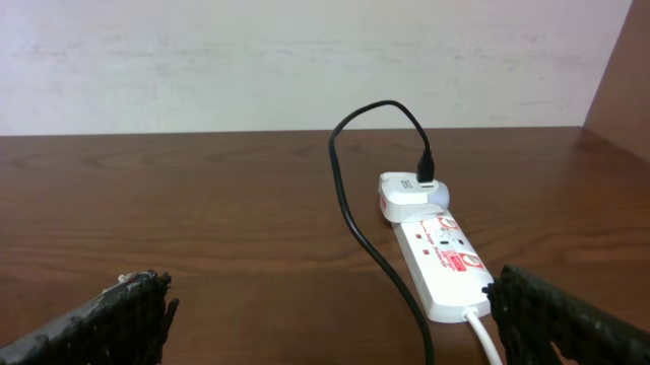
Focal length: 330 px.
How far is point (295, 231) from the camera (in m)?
0.372
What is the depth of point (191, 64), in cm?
55.0
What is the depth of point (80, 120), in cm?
58.7
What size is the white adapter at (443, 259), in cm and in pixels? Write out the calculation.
Real span ≈ 15.0 cm
Opposite edges: (406, 174), (467, 313)
Span in the image = sqrt((467 - 406)^2 + (313 - 174)^2) = 152 px
